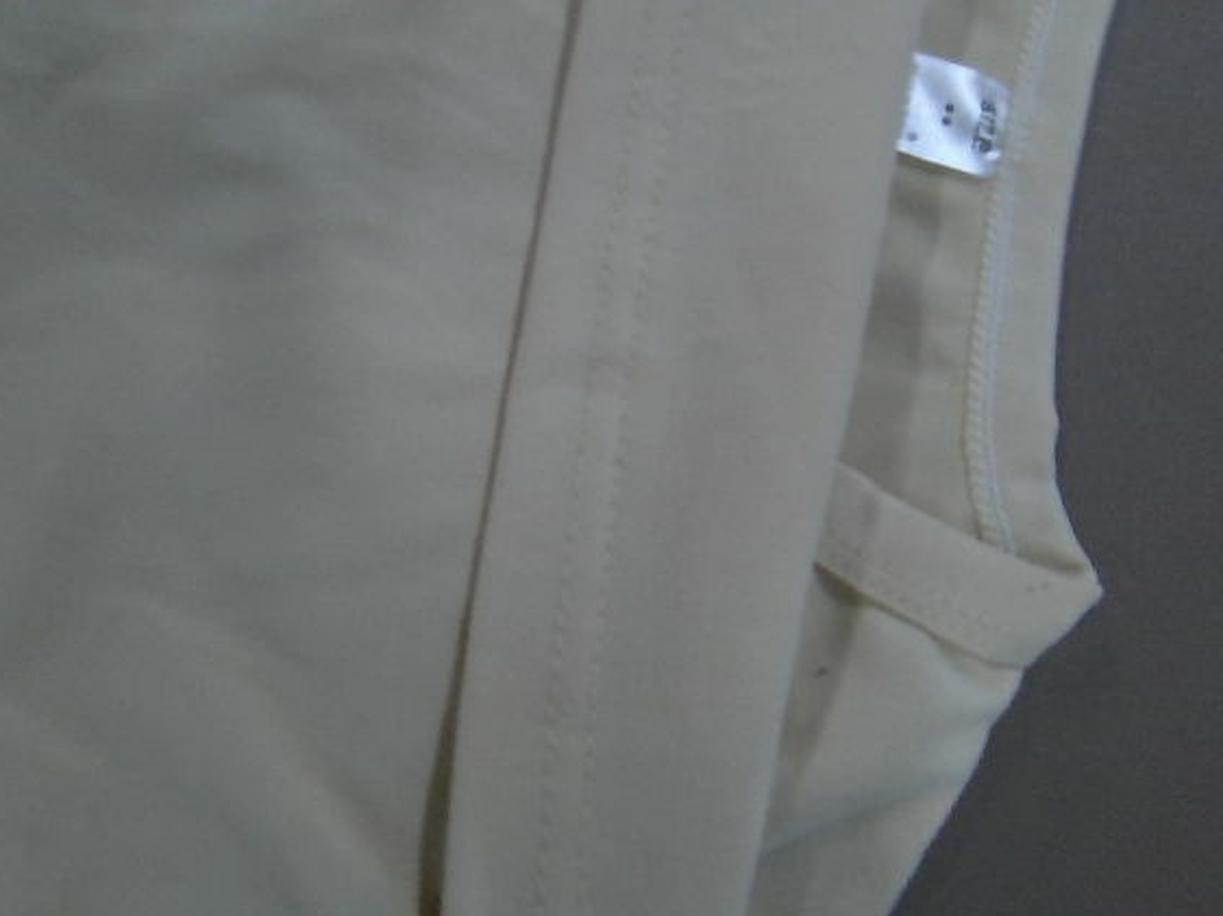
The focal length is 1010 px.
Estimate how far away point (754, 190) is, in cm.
17.4
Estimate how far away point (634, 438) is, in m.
0.165
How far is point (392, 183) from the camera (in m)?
0.171
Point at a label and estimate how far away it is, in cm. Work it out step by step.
Pixel: (958, 107)
Endpoints: (907, 107), (1006, 125)
Apparent span = sqrt((1006 - 907)^2 + (125 - 107)^2) = 101 px
Real span ≈ 2.0 cm
Depth = focal length * real span / apparent span = 1010 * 2.0 / 101 = 20.0 cm
